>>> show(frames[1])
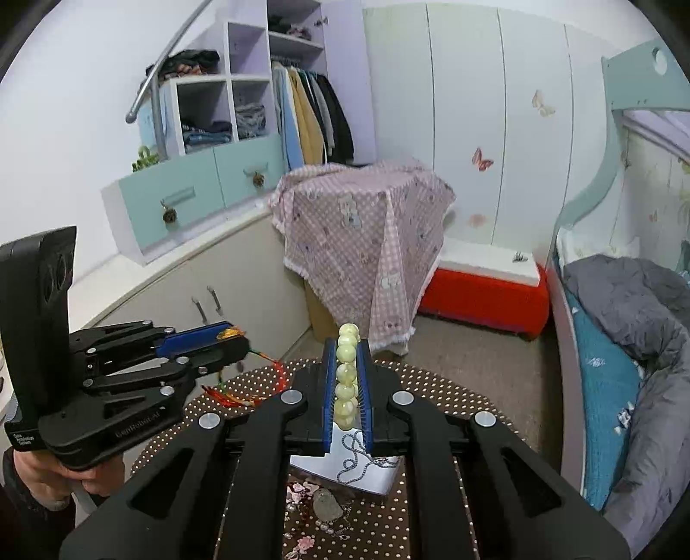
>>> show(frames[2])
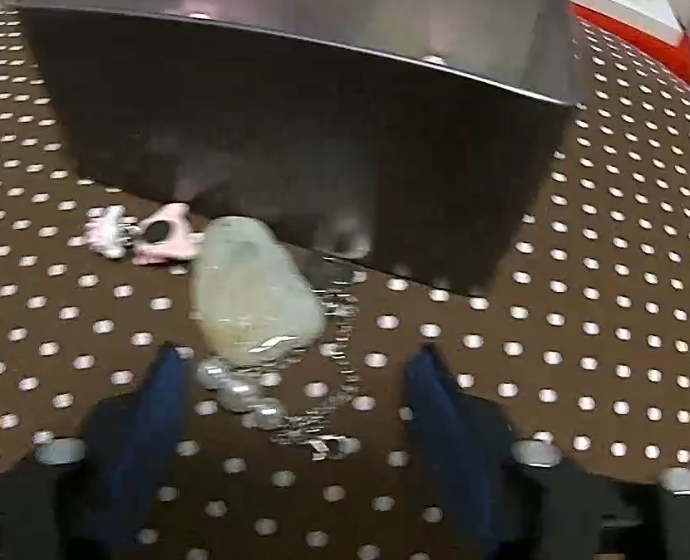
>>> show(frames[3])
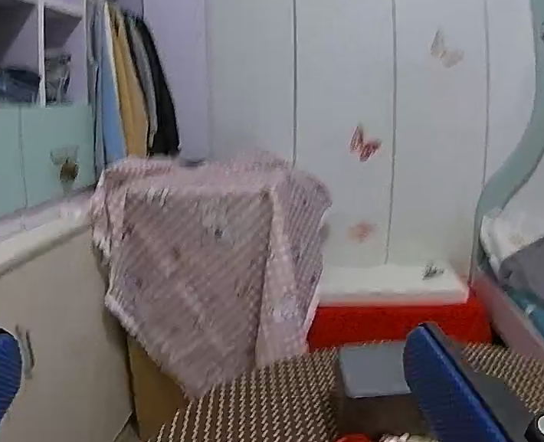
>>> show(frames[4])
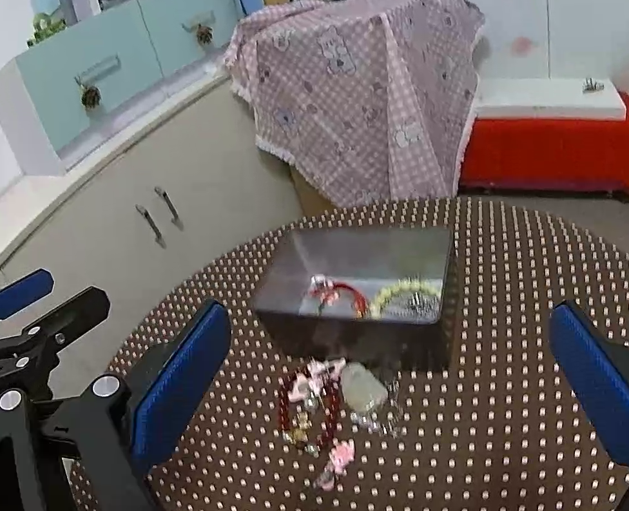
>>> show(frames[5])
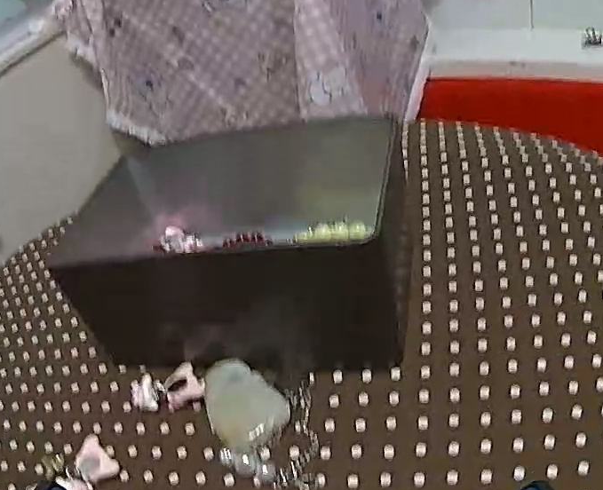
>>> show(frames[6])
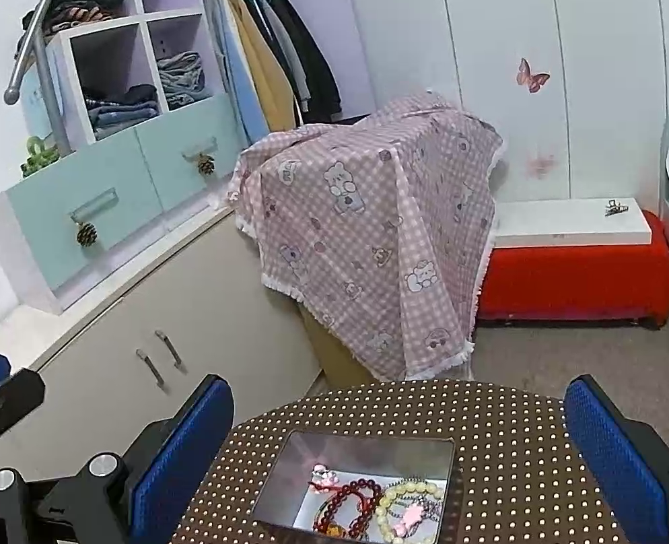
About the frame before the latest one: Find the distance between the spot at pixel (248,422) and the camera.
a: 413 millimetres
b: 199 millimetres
b

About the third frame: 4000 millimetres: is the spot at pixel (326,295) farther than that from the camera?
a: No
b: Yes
a

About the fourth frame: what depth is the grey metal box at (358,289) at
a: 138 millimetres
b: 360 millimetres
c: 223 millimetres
b

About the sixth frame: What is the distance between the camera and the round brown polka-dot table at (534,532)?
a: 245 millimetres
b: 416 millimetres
a

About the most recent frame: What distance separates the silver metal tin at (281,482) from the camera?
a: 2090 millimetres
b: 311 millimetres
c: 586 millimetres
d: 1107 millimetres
b

